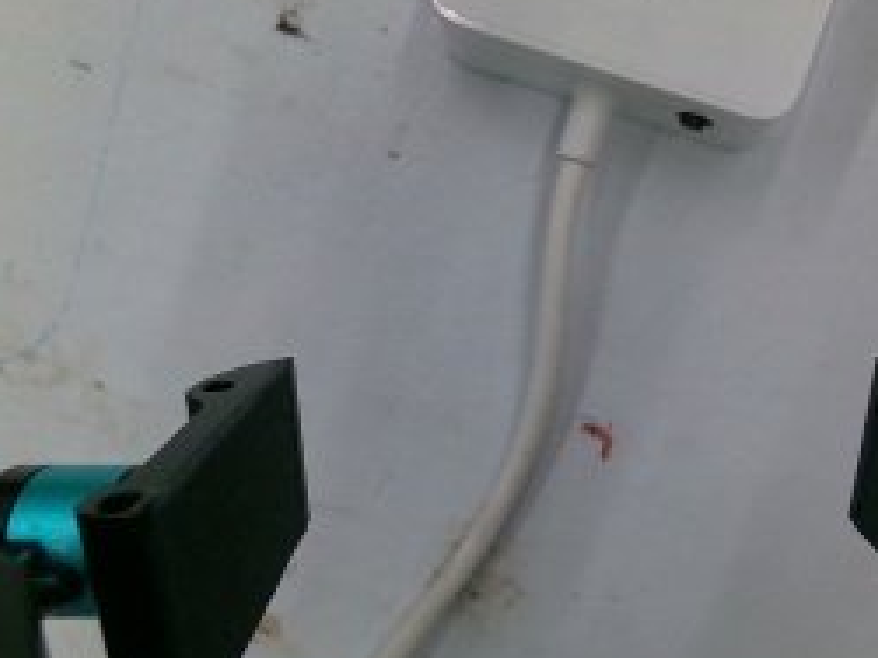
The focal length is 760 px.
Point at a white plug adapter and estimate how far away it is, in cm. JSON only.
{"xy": [697, 43], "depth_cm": 16.5}
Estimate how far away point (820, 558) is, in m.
0.206
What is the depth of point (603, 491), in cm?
20.7
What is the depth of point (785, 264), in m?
0.198
